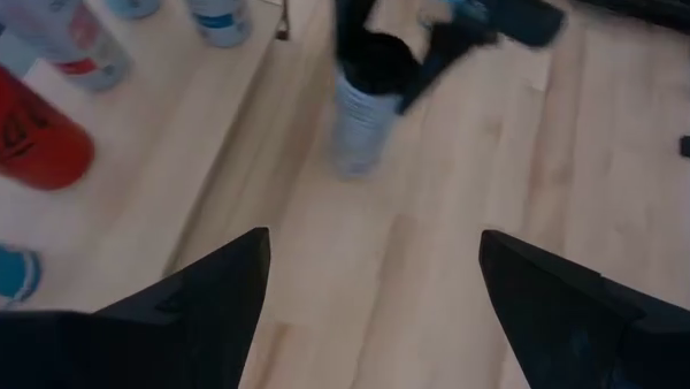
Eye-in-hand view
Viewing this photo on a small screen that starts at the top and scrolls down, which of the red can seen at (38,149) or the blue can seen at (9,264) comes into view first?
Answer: The red can.
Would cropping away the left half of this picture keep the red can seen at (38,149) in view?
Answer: No.
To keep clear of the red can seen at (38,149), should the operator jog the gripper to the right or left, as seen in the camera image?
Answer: Right.
